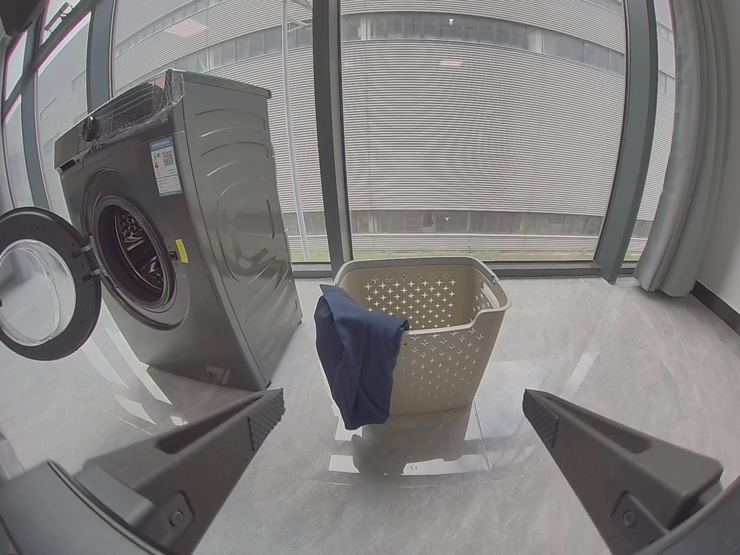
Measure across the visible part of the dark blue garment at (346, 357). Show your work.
Actual size ≈ 15.2 cm
Edge pixels: (316, 351), (394, 369)
Size in the image = √((394 − 316)² + (369 − 351)²) = 80 px
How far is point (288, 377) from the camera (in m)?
0.736
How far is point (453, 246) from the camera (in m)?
1.302
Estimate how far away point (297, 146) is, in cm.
106.2
